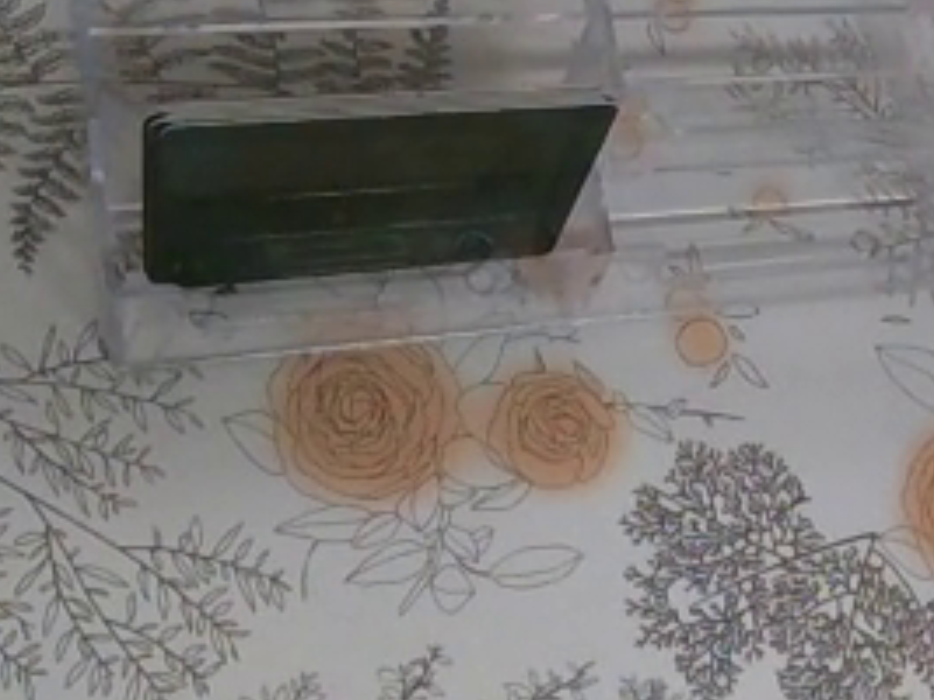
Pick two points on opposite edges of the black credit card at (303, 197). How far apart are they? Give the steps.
Actual span: about 8.6 cm
Edges: (145, 205), (582, 184)
Span in pixels = sqrt((582 - 145)^2 + (205 - 184)^2) = 438 px
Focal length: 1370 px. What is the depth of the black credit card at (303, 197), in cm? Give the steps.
Distance from the camera = focal length * actual span / span in pixels = 1370 * 8.6 / 438 = 26.9 cm
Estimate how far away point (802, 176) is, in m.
0.334
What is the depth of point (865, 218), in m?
0.336
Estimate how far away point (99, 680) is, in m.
0.258
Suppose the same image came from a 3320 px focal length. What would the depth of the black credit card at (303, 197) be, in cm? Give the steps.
Distance from the camera = focal length * actual span / span in pixels = 3320 * 8.6 / 438 = 65.2 cm
